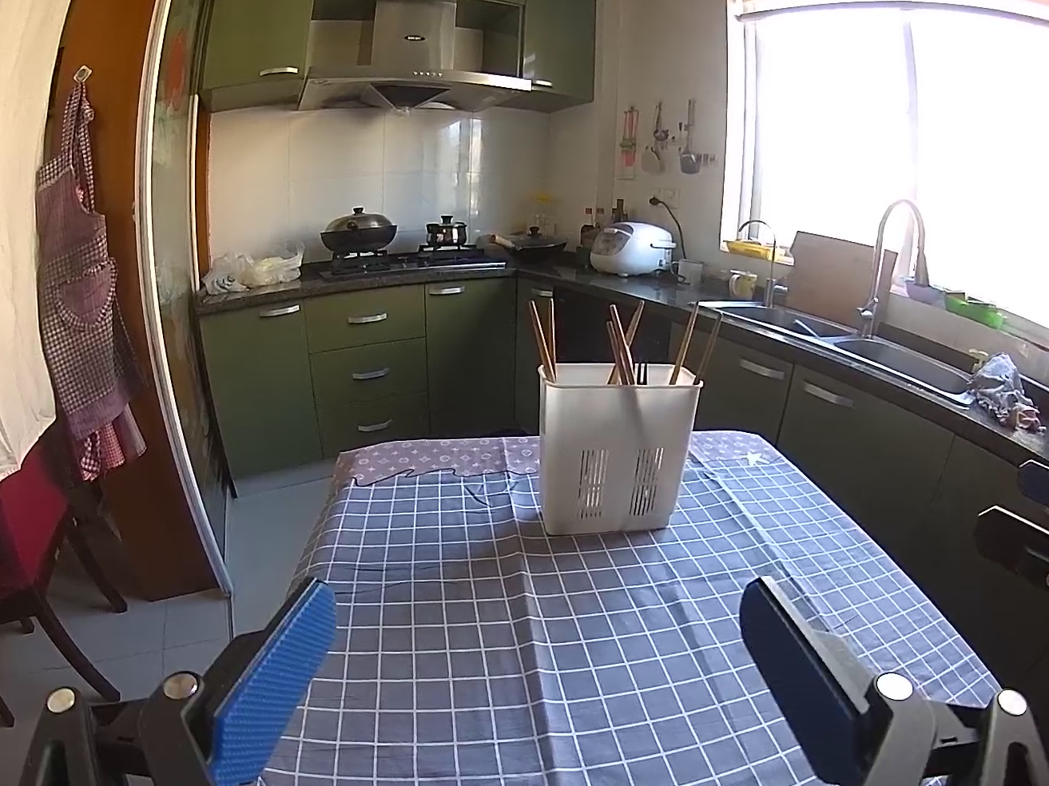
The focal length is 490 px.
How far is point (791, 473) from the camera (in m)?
0.604
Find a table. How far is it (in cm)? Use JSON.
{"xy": [510, 692], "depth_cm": 31.2}
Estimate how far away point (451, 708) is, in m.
0.296
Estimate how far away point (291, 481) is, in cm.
182.1
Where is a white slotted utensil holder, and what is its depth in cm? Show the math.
Location: (615, 458)
Edges: (541, 449), (687, 447)
Apparent size = √((687 - 541)² + (449 - 447)²) = 146 px
Actual size ≈ 13.7 cm
Depth = focal length × actual size / apparent size = 490 × 13.7 / 146 = 46.0 cm
